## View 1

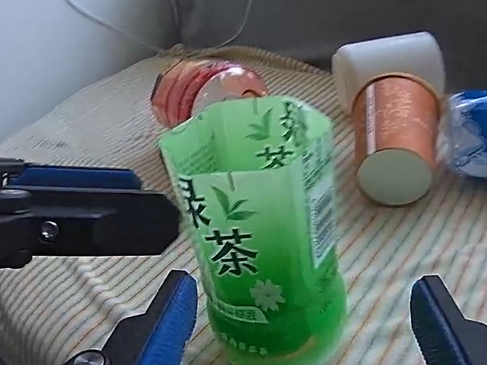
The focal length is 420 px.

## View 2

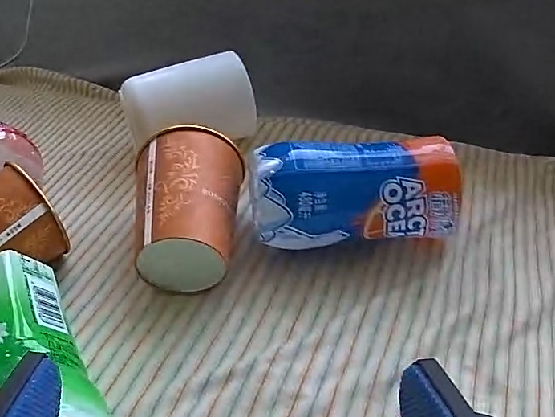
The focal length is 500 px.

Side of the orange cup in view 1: right.
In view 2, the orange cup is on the left.
